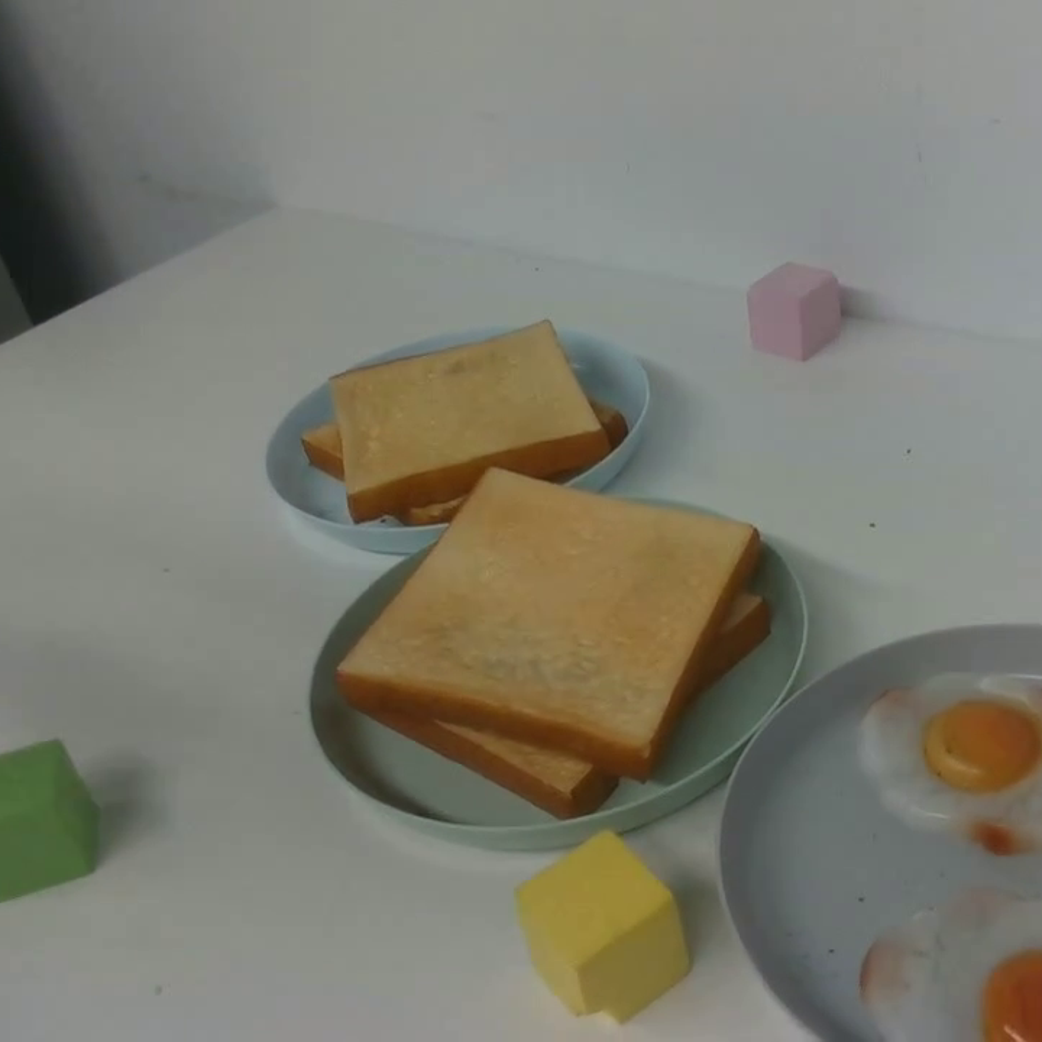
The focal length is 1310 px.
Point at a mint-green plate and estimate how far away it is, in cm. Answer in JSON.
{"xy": [460, 808], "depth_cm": 45.2}
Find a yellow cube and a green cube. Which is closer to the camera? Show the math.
Yellow cube: pixel (595, 909), depth ≈ 36.9 cm
Green cube: pixel (23, 812), depth ≈ 43.4 cm
Compare the depths: 36.9 < 43.4
Closer to the camera: yellow cube
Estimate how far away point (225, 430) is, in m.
0.695
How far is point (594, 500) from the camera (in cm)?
50.8
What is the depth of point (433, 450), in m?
0.583
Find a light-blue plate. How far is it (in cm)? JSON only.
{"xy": [615, 381], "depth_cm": 66.5}
